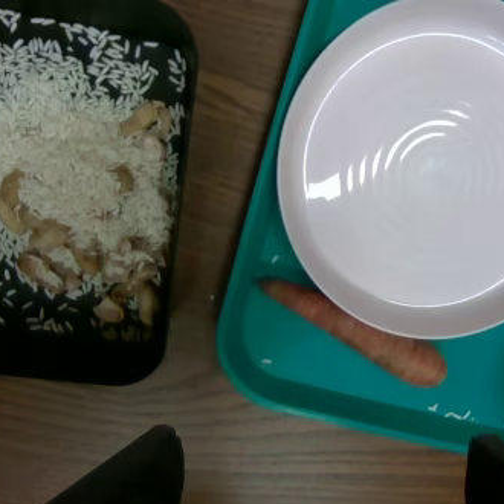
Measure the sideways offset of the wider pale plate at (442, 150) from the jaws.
6.7 cm to the right.
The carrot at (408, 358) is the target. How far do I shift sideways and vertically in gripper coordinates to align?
4.8 cm to the right, 9.8 cm down.
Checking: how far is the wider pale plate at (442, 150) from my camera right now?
28.6 cm.
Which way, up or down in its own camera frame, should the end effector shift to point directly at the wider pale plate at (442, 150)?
Up.
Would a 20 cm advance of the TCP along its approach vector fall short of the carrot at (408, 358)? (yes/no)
No.
